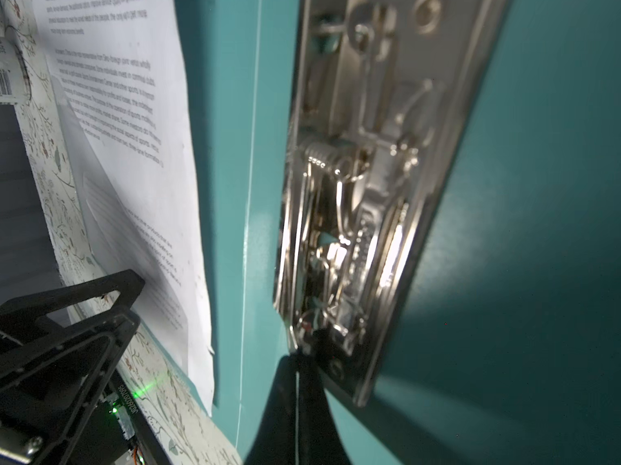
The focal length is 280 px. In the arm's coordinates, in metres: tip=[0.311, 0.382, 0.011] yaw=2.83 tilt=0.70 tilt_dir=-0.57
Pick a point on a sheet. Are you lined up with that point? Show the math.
Sheet: pixel (107, 23)
Spot straight below the gripper: (303, 363)
Offset right in the image ≈ -0.113 m
Offset up in the image ≈ 0.118 m
Image right, in the arm's axes = (cos(yaw), sin(yaw)) = (cos(2.83), sin(2.83)) = (-0.952, 0.307)
Image up, in the arm's axes = (-sin(yaw), cos(yaw)) = (-0.307, -0.952)
Move = offset right × image right + offset up × image up = -0.113 × (-0.952, 0.307) + 0.118 × (-0.307, -0.952) = (0.071, -0.147) m
Target = tip + move = (0.311, 0.382) + (0.071, -0.147) = (0.382, 0.235) m
Length of the move = √(0.071² + (-0.147)²) = 0.163 m
Lined up (within 0.02 m)? 0.163 ≥ 0.02, so no
